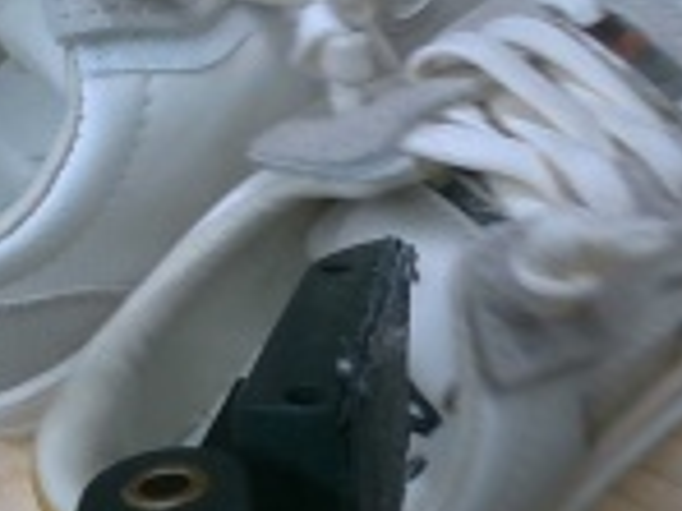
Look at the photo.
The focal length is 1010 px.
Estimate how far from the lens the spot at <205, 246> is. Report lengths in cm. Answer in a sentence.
The estimated depth of the spot at <205, 246> from the camera is 14.9 cm.
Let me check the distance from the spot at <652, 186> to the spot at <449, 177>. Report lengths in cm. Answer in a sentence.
Measured point to point, the spot at <652, 186> and the spot at <449, 177> are 2.7 cm apart.
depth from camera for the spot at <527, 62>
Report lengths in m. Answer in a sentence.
The range from the camera to the spot at <527, 62> is 0.137 m.
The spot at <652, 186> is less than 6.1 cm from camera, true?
no
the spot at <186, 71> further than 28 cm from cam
no
